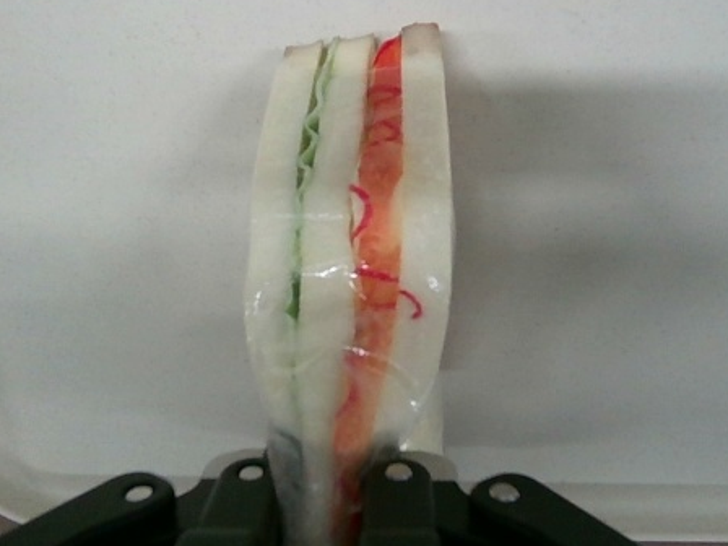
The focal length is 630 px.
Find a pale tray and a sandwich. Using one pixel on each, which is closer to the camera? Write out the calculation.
Pale tray: at (680, 69), depth ≈ 19.5 cm
Sandwich: at (351, 285), depth ≈ 13.7 cm
Compare the depths: 13.7 < 19.5
Closer: sandwich
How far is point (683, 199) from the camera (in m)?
0.210
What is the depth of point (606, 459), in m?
0.248
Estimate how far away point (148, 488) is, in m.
0.111
